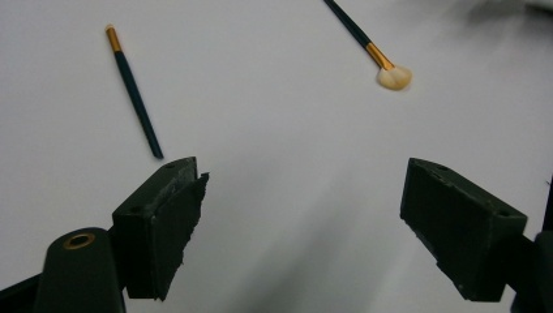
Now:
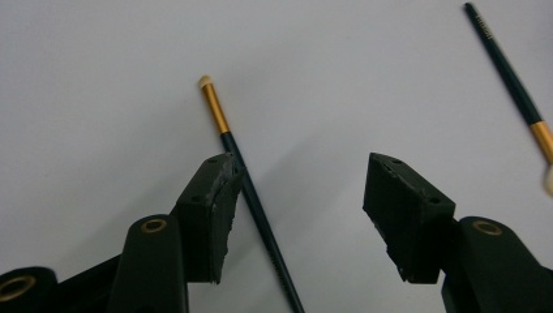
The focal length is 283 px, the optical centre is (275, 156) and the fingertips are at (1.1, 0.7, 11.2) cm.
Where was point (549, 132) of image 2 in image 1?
[376, 48]
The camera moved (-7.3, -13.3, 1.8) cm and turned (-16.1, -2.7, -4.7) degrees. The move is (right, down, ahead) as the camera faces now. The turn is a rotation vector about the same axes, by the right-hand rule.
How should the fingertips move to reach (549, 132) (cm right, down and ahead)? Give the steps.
Match in image 1: (376, 48)
Lens distortion: small
With the camera's turn undone = (376, 48) rotated by (16.1, 2.7, 4.7) degrees = (424, -49)
Shift in y = -49 - 132 = -181 px
Pixels from centre = -49 - 156 = -205 px
Depth = (focal length * move down - pixels from centre * move ahead) / shift = (283 * (-13.3) - (-205) * 1.8) / (-181) = (-3763.9 - (-369)) / (-181) = -3394.9 / (-181) = 18.8 cm
Right of the camera: about 18.4 cm
Down from the camera: about -1.6 cm
Offset = (right, down, depth) - fingertips = (18.4, -1.6, 18.8) - (1.1, 0.7, 11.2) = (17.3, -2.3, 7.6) cm
Between the fingers? no
